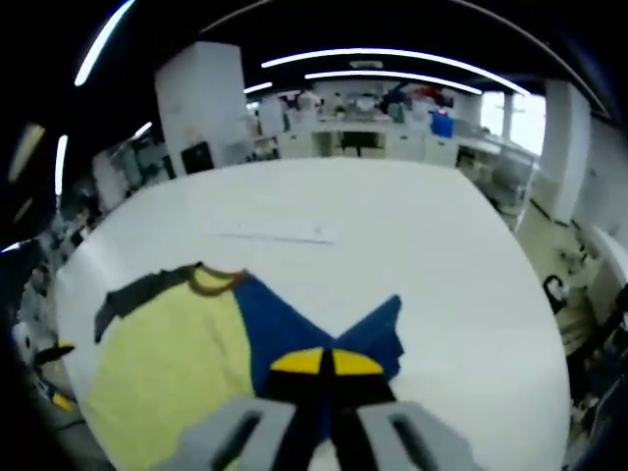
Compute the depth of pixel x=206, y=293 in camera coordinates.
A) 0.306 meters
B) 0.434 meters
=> A
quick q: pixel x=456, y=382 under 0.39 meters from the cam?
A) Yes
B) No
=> A
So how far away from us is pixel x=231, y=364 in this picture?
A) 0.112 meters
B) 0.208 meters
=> B
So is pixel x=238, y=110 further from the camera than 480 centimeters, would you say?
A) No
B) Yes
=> A
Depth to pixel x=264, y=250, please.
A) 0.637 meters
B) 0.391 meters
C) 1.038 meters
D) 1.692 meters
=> B
